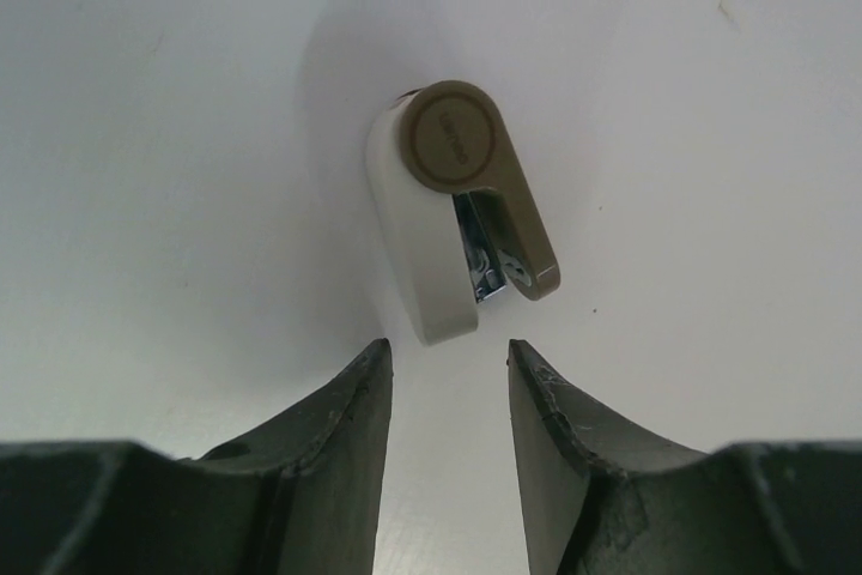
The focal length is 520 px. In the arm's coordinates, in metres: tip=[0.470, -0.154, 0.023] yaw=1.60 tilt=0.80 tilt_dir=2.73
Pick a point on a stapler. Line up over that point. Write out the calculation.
Stapler: at (460, 204)
Spot straight below the gripper: (436, 343)
Gap right in the image: about 0.000 m
Gap up in the image: about 0.042 m
Image right, in the arm's axes = (cos(yaw), sin(yaw)) = (cos(1.60), sin(1.60)) = (-0.029, 1.000)
Image up, in the arm's axes = (-sin(yaw), cos(yaw)) = (-1.000, -0.029)
Move = gap right * image right + gap up * image up = 0.000 * (-0.029, 1.000) + 0.042 * (-1.000, -0.029) = (-0.042, -0.001) m
Target = tip + move = (0.470, -0.154) + (-0.042, -0.001) = (0.428, -0.155) m
Distance to move = sqrt((-0.042)^2 + (-0.001)^2) = 0.042 m
Lined up already (within 0.02 m)? 0.042 >= 0.02, so no
